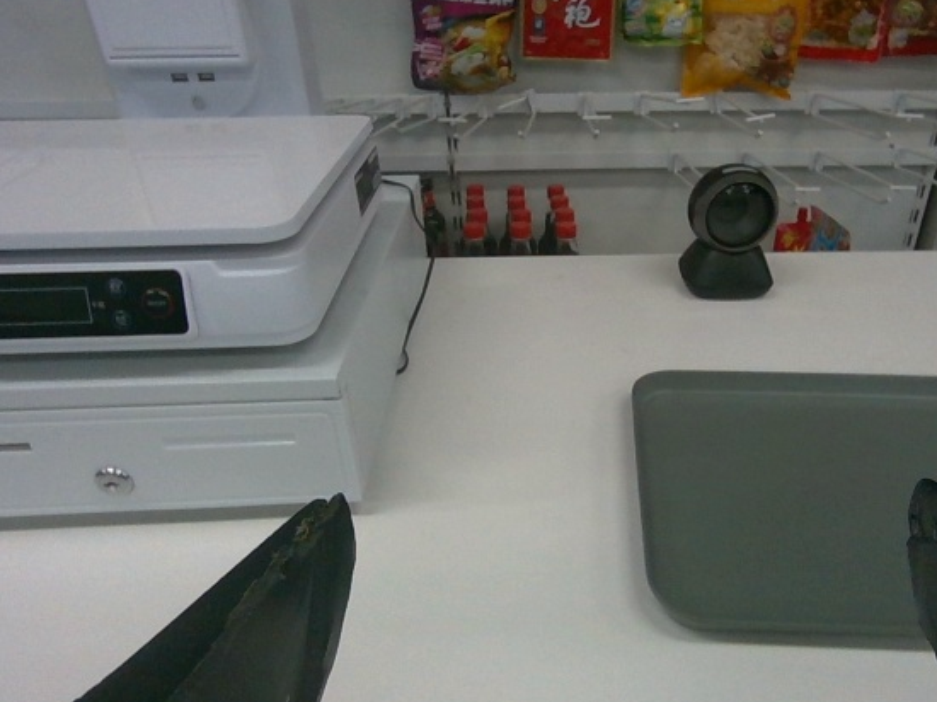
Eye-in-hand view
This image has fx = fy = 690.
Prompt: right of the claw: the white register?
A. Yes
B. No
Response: B. No

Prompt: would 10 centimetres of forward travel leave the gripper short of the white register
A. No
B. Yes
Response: B. Yes

